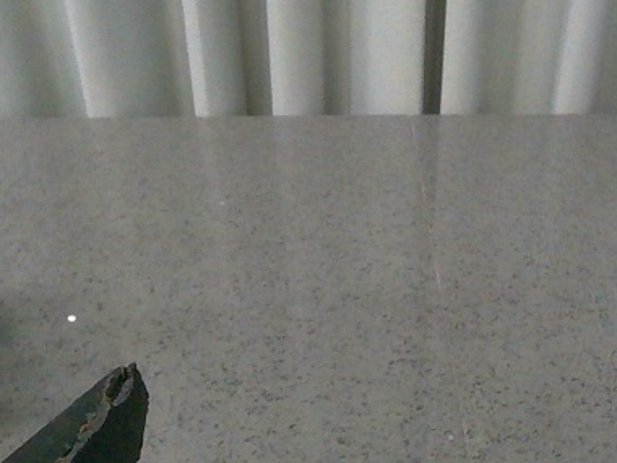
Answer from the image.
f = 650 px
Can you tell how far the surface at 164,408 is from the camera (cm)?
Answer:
Approximately 32.0cm
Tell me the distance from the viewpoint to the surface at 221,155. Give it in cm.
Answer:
Approximately 59.2cm
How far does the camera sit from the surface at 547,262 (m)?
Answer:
Approximately 0.421m
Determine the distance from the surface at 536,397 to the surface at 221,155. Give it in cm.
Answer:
Approximately 36.9cm
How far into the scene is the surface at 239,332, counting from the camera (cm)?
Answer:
Approximately 37.0cm
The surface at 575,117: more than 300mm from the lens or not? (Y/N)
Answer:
Y
